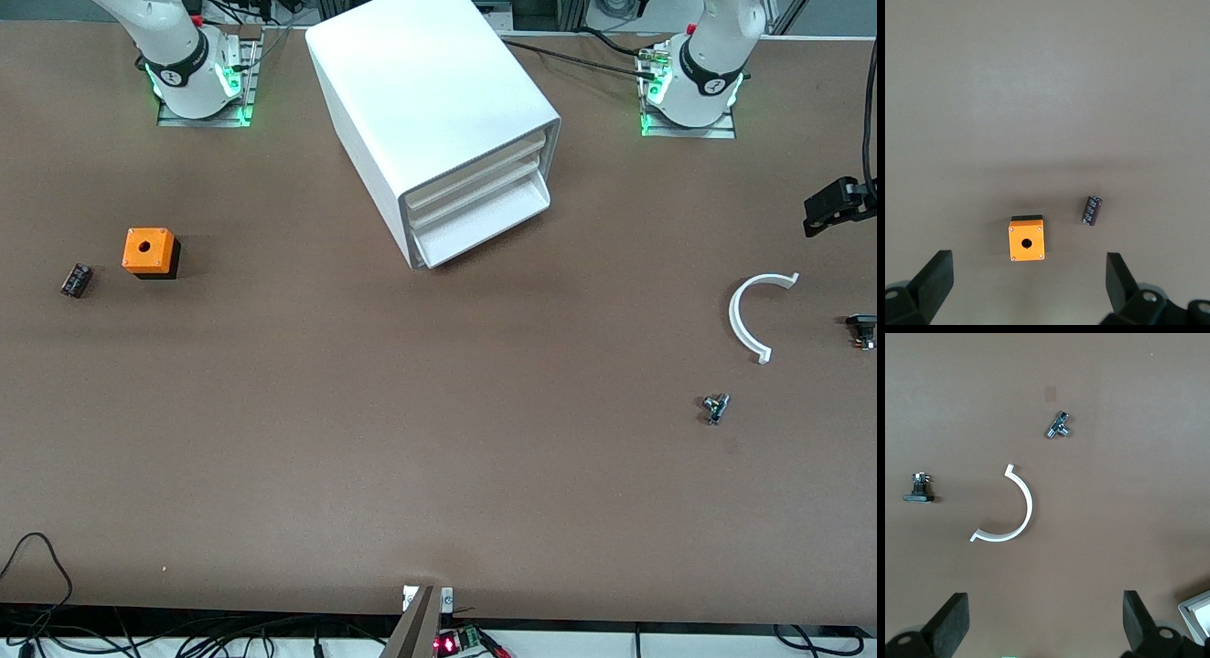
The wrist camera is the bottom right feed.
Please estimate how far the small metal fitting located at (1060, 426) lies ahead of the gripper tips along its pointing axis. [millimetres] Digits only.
386

